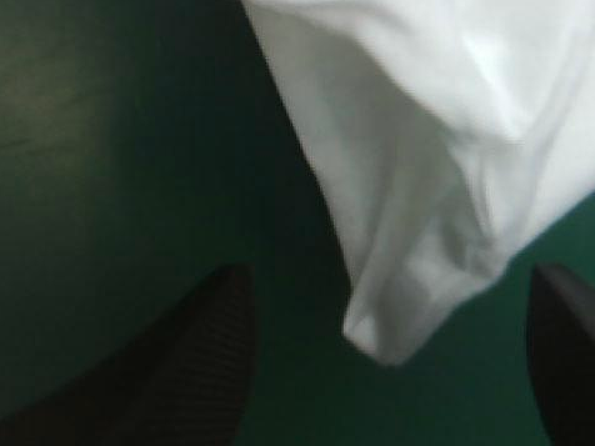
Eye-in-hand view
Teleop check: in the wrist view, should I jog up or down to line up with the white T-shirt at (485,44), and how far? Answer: 55 mm up
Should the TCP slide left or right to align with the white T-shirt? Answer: Right
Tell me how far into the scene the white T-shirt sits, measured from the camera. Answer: 87 mm
